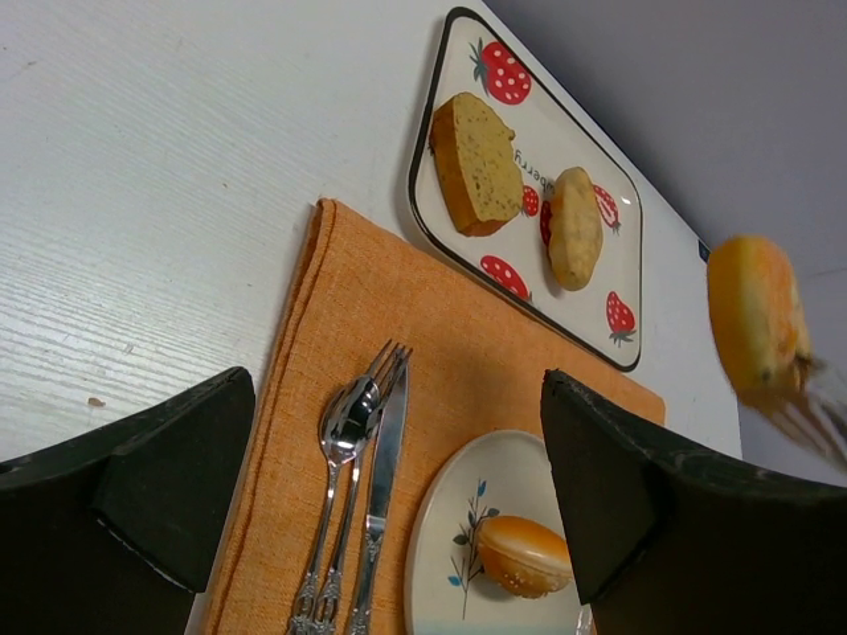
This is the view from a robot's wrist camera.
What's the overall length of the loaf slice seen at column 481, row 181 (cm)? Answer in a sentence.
From one end to the other, the loaf slice seen at column 481, row 181 is roughly 11.8 centimetres.
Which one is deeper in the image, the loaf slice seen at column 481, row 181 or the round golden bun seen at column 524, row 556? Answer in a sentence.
Between the round golden bun seen at column 524, row 556 and the loaf slice seen at column 481, row 181, the object deeper in the scene is the loaf slice.
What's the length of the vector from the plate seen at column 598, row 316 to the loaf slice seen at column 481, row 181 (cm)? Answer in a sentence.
The plate seen at column 598, row 316 and the loaf slice seen at column 481, row 181 sit about 22.6 centimetres from each other.
